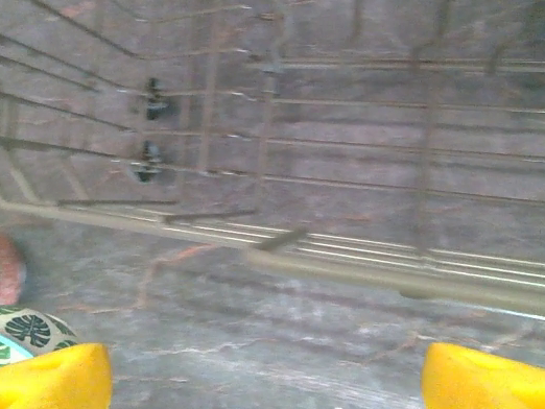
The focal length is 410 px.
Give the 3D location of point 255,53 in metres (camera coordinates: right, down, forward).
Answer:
(-0.014, -0.122, 0.330)

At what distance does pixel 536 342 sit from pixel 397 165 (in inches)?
5.84

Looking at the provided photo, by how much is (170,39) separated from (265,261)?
30.6cm

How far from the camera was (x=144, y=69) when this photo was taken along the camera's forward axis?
361mm

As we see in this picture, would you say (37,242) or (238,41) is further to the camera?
(37,242)

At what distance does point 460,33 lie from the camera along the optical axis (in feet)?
0.93

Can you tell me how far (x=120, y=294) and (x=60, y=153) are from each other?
0.15 meters

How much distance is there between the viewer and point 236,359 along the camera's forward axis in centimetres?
33.1

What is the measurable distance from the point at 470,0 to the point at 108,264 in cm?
35.8

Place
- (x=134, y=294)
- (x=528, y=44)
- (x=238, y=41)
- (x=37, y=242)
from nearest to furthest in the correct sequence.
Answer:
(x=528, y=44), (x=238, y=41), (x=134, y=294), (x=37, y=242)

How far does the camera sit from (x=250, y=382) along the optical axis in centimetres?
32.7

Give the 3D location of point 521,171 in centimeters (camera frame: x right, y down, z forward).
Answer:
(16.5, -2.2, 27.2)

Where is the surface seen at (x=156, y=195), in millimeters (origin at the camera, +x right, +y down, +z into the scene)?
(-102, -8, 356)

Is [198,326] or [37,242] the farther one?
[37,242]

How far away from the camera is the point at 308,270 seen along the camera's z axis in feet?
0.35

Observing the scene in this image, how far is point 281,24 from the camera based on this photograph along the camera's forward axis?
1.061ft

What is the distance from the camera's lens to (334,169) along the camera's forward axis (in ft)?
1.02

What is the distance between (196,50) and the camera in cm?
34.3

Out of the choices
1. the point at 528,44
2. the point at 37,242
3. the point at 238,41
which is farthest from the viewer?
the point at 37,242

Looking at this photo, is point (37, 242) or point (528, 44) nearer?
point (528, 44)

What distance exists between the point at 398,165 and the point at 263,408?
8.54 inches

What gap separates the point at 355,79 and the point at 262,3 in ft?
0.33

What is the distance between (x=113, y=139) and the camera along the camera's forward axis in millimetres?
370
